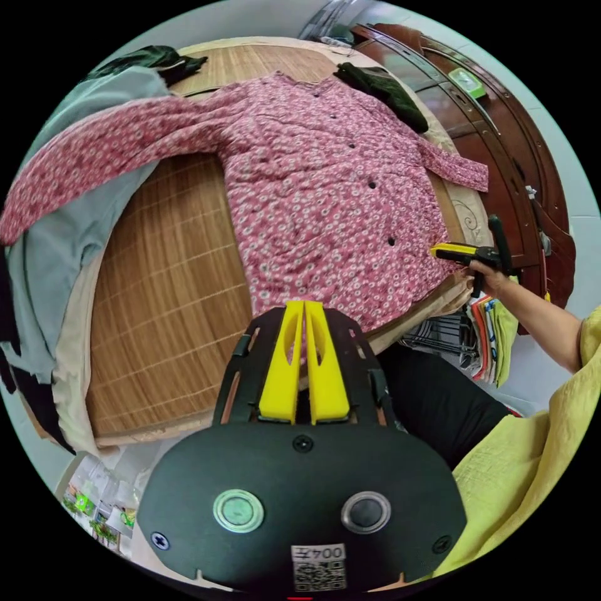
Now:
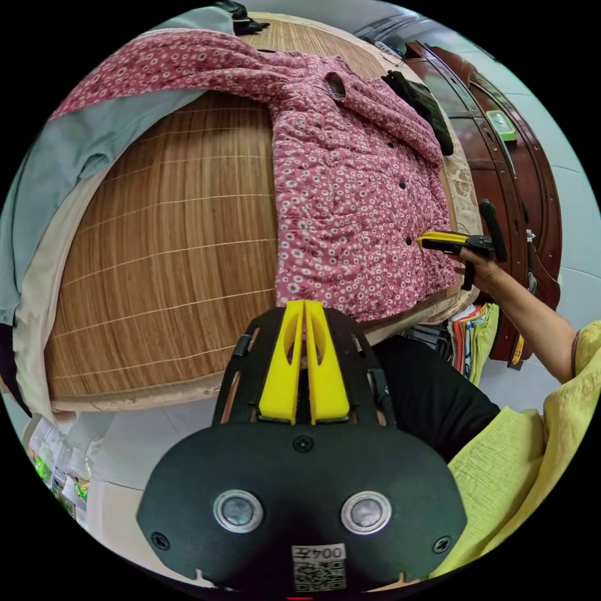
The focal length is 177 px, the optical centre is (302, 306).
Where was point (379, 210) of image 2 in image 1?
[346, 222]
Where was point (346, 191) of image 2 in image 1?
[305, 217]
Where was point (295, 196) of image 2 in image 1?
[252, 241]
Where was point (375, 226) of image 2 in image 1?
[345, 241]
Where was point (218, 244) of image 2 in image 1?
[202, 298]
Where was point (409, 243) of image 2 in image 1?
[392, 244]
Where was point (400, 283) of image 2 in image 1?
[387, 290]
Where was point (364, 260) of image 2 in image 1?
[339, 279]
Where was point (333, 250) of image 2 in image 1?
[300, 280]
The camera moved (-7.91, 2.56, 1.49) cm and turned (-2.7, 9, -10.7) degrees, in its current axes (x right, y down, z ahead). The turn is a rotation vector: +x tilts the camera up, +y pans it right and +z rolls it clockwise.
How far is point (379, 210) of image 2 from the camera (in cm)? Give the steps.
Match in image 1: (346, 222)
Lens distortion: too large to triangulate
Depth by eye ≈ 27.9 cm
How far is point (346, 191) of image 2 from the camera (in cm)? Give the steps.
Match in image 1: (305, 217)
Lens distortion: too large to triangulate
Depth by eye ≈ 24.5 cm
